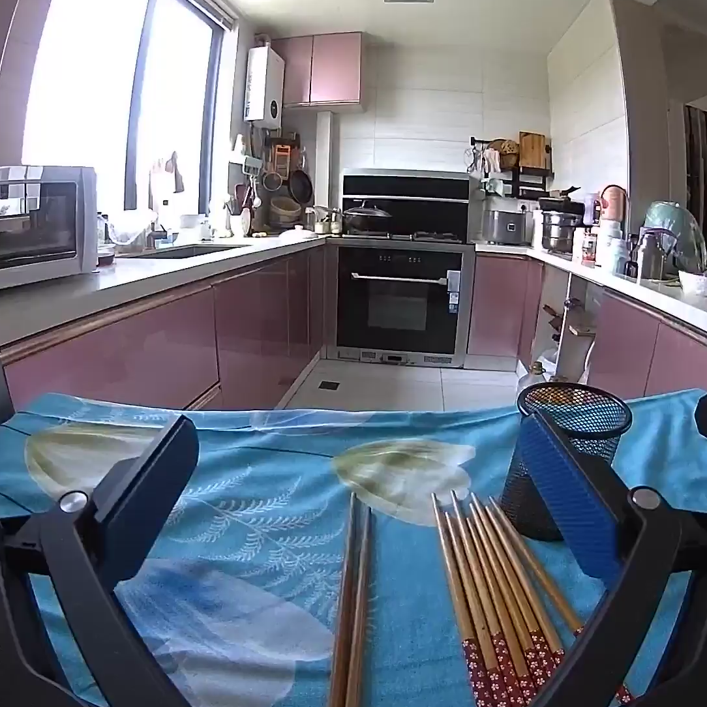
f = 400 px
**Question:** How wide is the oven at pixel (403,295) from the gripper's point of view? Tell me briefly.
**Answer:** About 0.90m.

**Question:** Find the distance between the blue floral cloth at pixel (232,598) and the camera. Tell me briefly.
**Answer:** I'd say 0.19m.

**Question:** Any idea how far the oven at pixel (403,295) is from the blue floral cloth at pixel (232,598)? Tell me briefly.
**Answer:** Approximately 2.39m.

**Question:** How far into the scene is the oven at pixel (403,295), counting from the camera? Tell me briefly.
**Answer:** Roughly 2.54m.

